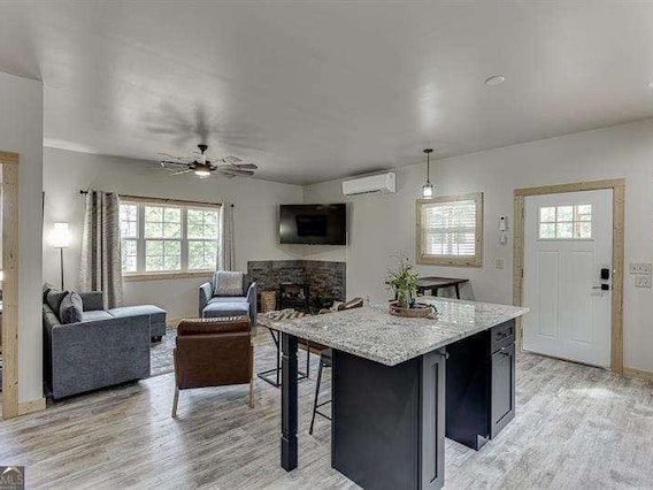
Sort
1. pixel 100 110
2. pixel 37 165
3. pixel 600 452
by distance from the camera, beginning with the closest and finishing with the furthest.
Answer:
pixel 600 452, pixel 37 165, pixel 100 110

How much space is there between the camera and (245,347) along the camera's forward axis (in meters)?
2.97

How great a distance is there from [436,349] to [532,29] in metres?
1.99

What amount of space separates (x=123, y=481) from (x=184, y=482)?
36cm

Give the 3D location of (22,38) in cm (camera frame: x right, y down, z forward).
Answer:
(-194, -132, 223)

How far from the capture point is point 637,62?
255 centimetres

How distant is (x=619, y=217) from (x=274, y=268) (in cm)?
558

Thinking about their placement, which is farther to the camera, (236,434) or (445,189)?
(445,189)

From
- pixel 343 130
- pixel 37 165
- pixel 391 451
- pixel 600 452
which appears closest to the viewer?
pixel 391 451

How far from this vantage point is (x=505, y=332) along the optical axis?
255 centimetres

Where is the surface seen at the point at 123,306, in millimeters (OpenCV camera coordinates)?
(-3091, 934, 5337)

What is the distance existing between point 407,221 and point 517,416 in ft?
11.5

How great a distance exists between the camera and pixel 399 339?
1.88 meters

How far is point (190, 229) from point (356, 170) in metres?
3.17

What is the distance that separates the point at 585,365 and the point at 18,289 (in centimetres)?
568

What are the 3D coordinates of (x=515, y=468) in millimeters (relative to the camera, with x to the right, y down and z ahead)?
(1191, 1408, 2249)

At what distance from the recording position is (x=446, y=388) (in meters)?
2.57

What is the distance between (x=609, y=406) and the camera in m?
3.09

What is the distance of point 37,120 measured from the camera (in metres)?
2.87

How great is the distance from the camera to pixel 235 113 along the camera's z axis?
355 centimetres

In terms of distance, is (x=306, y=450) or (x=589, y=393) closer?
(x=306, y=450)

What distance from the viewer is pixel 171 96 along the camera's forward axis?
122 inches

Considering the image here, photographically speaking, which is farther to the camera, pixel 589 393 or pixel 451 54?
pixel 589 393
